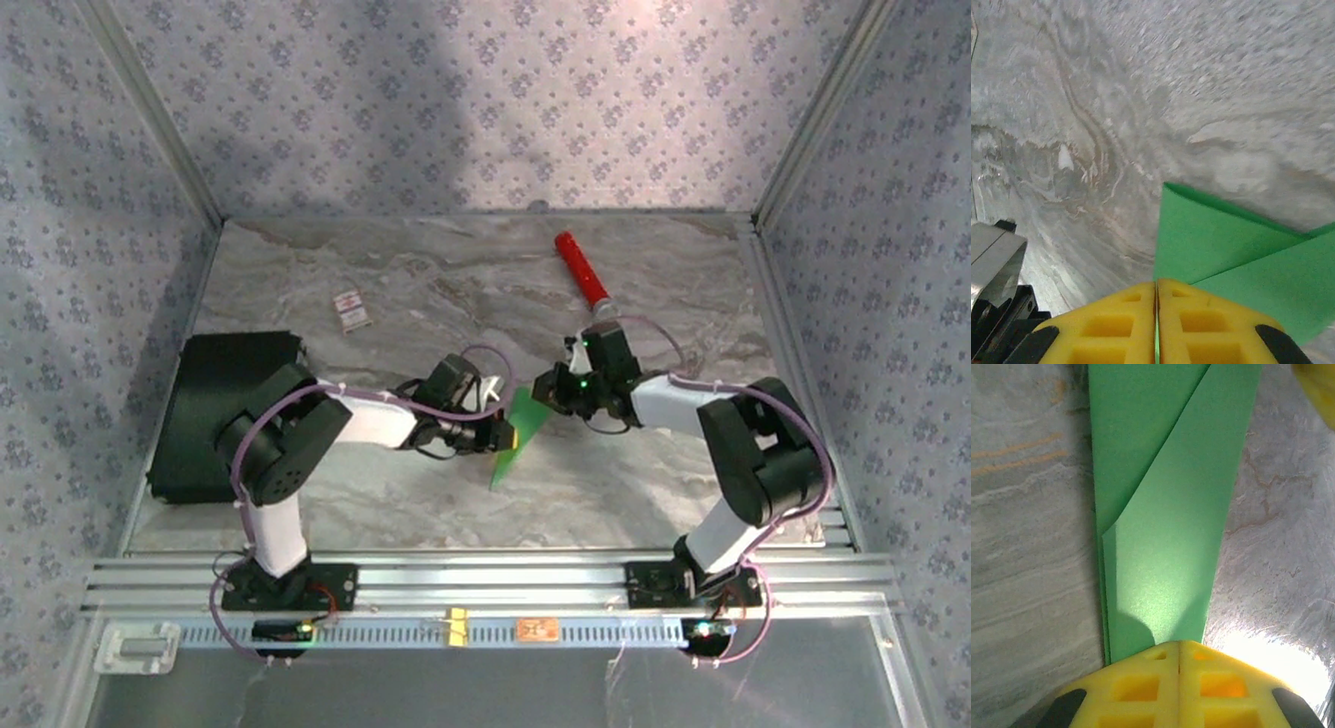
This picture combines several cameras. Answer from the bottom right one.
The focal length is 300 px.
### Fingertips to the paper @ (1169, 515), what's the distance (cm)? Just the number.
4.4

